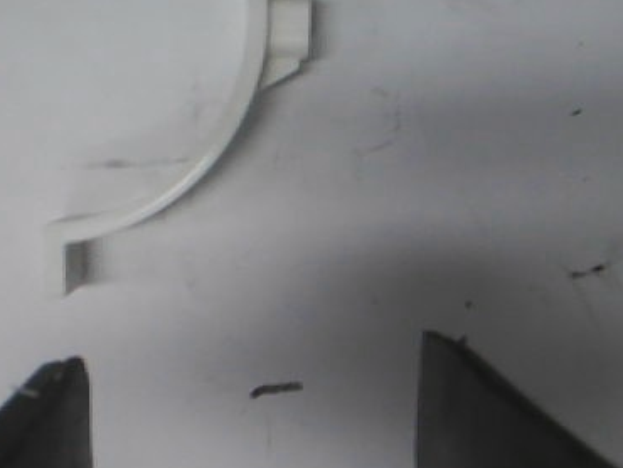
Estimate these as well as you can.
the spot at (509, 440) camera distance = 9.0 cm.
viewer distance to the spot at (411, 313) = 25.6 cm.
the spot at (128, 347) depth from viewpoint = 25.3 cm.
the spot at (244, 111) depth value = 23.1 cm.
